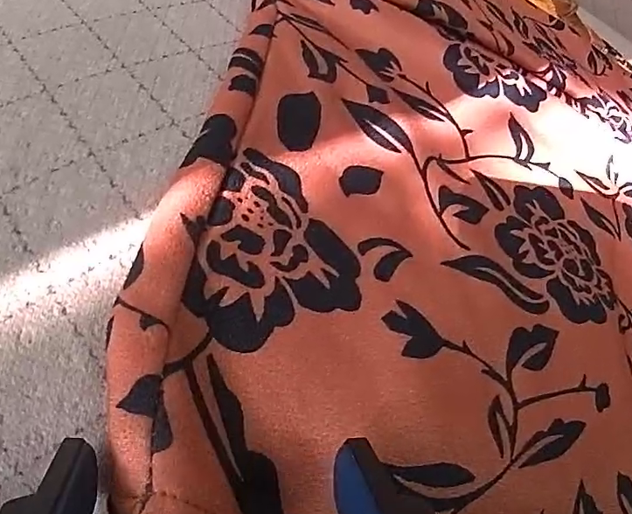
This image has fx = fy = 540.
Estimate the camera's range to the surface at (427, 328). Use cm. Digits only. 16.6
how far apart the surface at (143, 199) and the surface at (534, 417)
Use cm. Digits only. 14.4
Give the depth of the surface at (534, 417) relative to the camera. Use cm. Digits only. 16.4
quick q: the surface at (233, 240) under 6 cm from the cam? Nope.
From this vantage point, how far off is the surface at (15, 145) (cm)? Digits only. 14.5
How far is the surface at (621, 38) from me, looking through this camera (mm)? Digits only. 630
